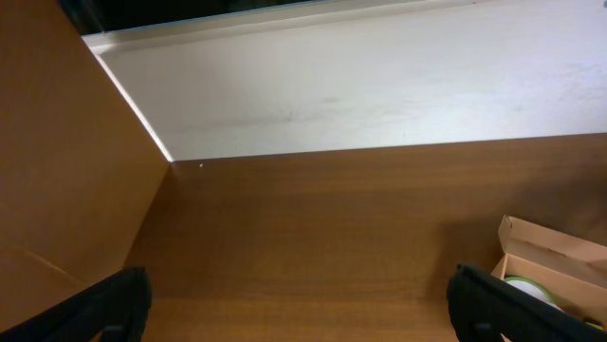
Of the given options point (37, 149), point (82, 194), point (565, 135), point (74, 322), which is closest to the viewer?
point (74, 322)

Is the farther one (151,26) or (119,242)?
(119,242)

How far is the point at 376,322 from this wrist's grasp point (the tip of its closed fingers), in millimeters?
546

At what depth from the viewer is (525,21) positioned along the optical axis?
0.605 metres

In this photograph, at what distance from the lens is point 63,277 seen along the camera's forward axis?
58.1 cm

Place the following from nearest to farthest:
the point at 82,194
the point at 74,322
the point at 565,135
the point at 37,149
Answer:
the point at 74,322 → the point at 37,149 → the point at 82,194 → the point at 565,135

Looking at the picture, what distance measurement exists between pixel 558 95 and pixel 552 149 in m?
0.138

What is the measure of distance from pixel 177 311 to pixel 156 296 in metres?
0.067

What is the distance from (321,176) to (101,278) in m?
0.566

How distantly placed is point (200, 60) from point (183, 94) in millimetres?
119

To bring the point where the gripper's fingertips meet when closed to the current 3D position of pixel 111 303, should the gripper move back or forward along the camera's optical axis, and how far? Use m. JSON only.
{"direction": "back", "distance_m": 0.019}

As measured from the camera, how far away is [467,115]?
77.8cm

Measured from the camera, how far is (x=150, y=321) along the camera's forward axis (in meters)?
0.632

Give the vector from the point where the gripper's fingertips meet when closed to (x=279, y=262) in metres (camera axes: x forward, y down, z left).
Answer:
(0.583, 0.167, 0.057)

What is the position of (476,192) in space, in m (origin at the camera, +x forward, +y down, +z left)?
(0.723, 0.050, -0.404)

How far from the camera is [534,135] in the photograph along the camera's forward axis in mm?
812

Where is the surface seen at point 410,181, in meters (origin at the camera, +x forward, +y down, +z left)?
(0.774, 0.027, -0.263)

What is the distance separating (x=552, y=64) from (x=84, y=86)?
1.023 m

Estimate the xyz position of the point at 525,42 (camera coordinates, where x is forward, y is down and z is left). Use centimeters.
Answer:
(63.4, -26.8, -45.9)

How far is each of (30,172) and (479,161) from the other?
0.964 metres

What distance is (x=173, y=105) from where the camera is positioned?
2.666 feet

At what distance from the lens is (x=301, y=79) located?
0.732 m

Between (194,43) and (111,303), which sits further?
(194,43)

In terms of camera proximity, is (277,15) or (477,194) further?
(477,194)

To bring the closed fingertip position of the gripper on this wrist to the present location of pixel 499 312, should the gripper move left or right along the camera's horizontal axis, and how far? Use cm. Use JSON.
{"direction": "right", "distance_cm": 4.7}

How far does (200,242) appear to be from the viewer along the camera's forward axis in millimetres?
744

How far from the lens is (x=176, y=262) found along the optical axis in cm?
71.7
